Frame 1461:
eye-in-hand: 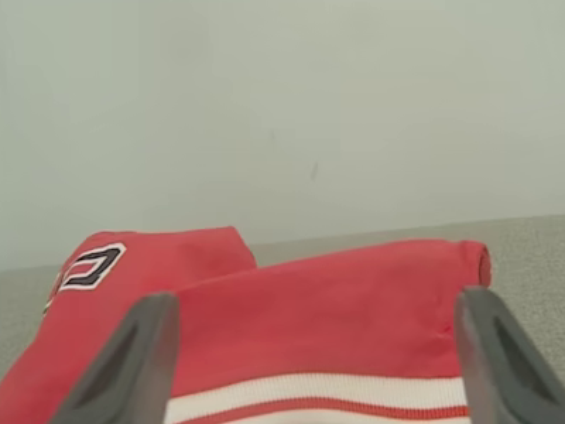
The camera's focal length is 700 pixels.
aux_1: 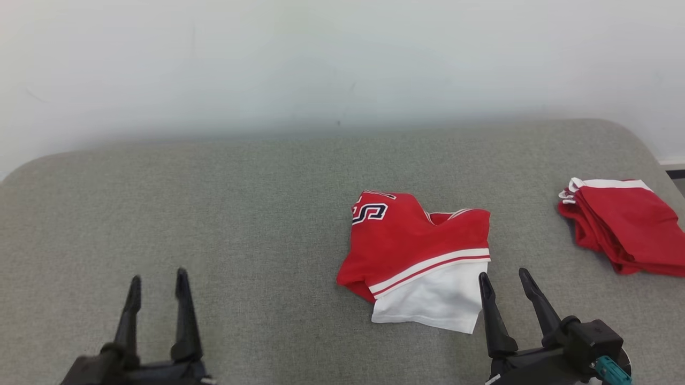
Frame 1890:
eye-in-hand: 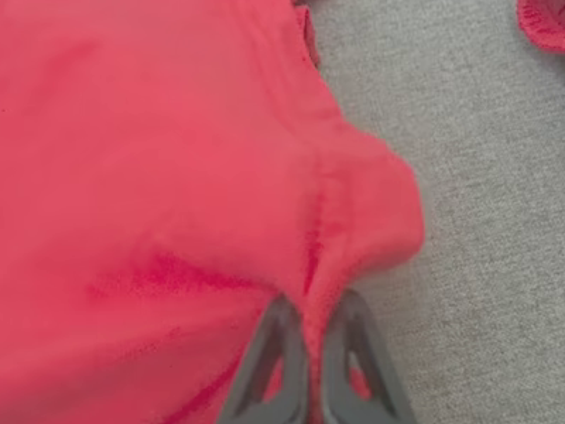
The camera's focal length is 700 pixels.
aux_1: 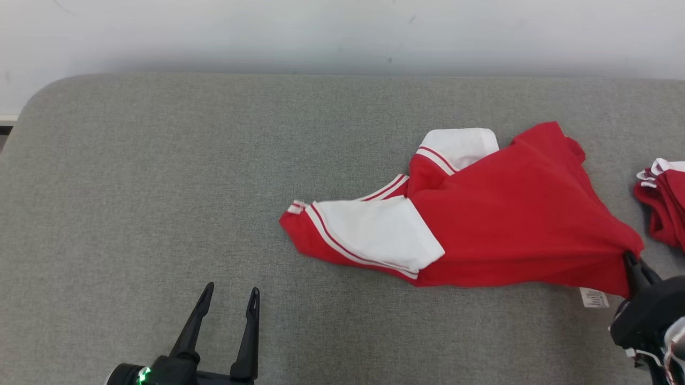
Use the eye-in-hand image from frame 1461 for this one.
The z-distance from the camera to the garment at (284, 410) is 18.6 centimetres.
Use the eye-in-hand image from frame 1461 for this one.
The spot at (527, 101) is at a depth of 58.3 centimetres.
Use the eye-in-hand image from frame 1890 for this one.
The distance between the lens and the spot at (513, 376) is 17.6 centimetres.
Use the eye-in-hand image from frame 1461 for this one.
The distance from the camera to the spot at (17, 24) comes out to 65.4 centimetres.
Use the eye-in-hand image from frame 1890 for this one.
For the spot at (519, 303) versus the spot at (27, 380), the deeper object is the spot at (519, 303).
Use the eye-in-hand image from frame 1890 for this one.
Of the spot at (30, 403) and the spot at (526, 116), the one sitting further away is the spot at (526, 116).
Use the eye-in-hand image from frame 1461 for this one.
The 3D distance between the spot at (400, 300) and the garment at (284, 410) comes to 5.0 centimetres.
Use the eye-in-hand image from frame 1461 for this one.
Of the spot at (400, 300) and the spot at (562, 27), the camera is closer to the spot at (400, 300).
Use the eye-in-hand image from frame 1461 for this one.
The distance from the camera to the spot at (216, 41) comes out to 62.2 centimetres.
